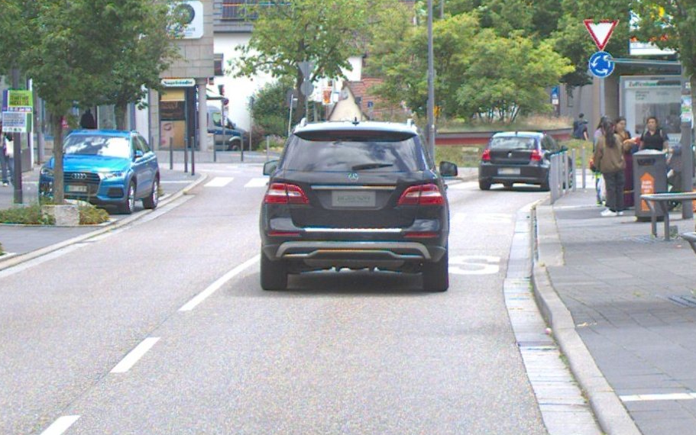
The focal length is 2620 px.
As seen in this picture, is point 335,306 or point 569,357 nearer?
point 569,357

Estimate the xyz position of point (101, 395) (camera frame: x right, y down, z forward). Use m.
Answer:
(-1.55, 1.11, 16.41)

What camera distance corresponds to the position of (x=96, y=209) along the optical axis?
45.7 metres

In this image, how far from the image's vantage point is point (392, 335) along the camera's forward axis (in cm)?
2096

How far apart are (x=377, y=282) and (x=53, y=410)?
41.5 feet

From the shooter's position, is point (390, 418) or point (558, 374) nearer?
point (390, 418)

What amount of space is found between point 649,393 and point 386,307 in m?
8.52

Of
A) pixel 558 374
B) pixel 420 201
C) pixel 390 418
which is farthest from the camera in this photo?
pixel 420 201

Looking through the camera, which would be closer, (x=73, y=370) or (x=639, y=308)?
(x=73, y=370)

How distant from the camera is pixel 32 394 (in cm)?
1645

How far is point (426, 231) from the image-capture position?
83.5ft

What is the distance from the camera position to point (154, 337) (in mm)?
20952

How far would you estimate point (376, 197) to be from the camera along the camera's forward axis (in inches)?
1007

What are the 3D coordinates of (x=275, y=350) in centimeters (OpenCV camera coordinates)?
(-54, 99, 1951)

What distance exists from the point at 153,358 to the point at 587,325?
3910 mm

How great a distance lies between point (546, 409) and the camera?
15.4m

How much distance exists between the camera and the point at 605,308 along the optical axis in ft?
72.4

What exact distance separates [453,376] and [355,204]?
26.5ft

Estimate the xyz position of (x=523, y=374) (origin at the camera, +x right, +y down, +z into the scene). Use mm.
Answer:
(1183, 1048, 17642)

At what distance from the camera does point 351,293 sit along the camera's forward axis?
25.9m

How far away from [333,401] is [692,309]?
21.9 ft

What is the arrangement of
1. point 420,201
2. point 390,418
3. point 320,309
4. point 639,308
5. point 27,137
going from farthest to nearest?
1. point 27,137
2. point 420,201
3. point 320,309
4. point 639,308
5. point 390,418

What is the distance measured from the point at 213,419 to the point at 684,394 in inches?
115
